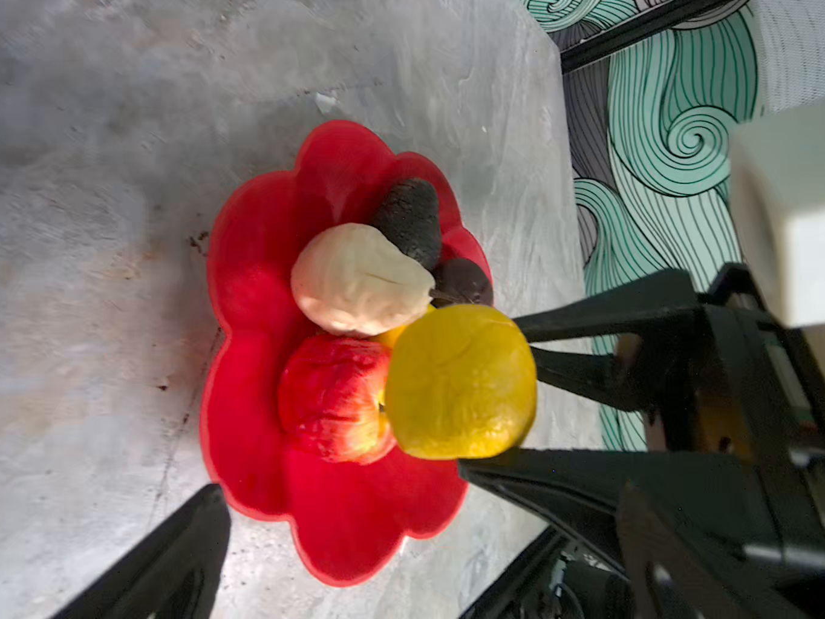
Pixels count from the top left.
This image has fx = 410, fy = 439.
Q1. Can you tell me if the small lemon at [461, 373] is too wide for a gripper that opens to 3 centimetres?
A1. Yes.

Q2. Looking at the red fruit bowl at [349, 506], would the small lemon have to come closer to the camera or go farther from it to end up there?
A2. farther

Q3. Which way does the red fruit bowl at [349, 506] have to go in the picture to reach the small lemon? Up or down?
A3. up

